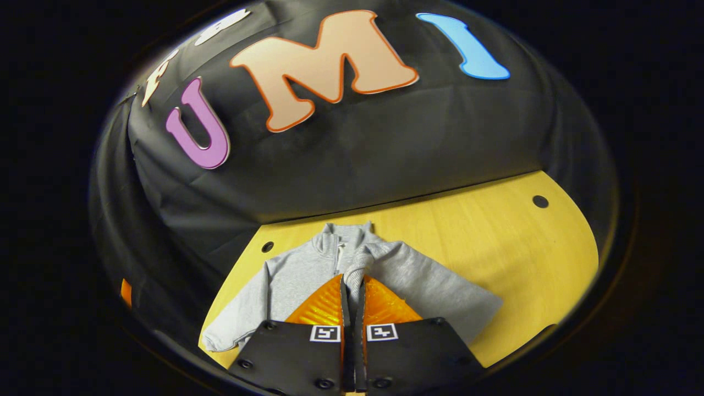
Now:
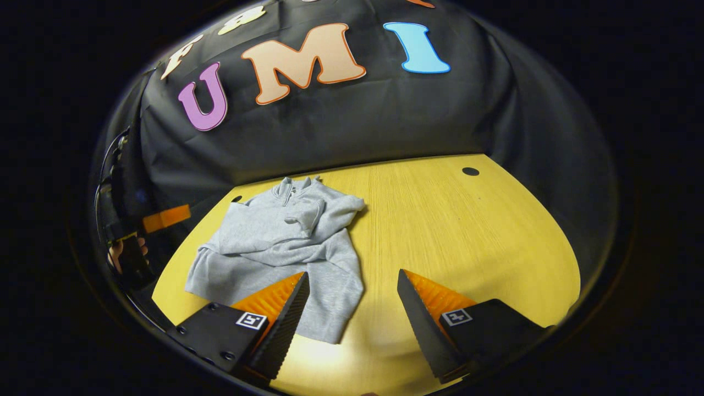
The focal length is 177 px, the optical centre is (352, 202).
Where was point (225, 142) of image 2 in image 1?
[238, 181]
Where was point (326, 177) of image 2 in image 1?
[379, 223]
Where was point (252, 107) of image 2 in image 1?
[264, 136]
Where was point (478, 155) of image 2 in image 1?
[538, 174]
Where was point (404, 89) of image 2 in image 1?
[469, 101]
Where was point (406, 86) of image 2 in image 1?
[471, 95]
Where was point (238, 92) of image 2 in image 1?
[239, 116]
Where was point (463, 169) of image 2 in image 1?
[533, 199]
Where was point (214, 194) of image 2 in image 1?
[239, 235]
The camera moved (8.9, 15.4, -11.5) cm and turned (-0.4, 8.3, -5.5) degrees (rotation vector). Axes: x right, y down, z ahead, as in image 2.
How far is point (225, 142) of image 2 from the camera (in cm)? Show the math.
Same point in image 1: (238, 181)
Lens distortion: too large to triangulate
Depth by eye ≈ 53.1 cm
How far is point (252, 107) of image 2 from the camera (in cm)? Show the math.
Same point in image 1: (264, 136)
Lens distortion: too large to triangulate
Depth by eye ≈ 45.5 cm
